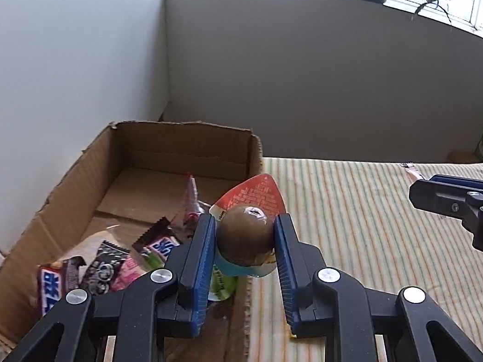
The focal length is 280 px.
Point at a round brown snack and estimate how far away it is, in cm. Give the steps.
Pixel: (246, 242)
Edges: (245, 204), (245, 266)
Apparent span = 266 - 204 = 62 px
True span ≈ 2.5 cm
Depth = focal length * true span / apparent span = 280 * 2.5 / 62 = 11.3 cm
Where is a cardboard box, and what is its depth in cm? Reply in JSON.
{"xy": [128, 178], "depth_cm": 30.1}
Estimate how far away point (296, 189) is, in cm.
30.7
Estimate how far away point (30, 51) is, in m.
0.207
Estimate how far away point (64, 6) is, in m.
0.248
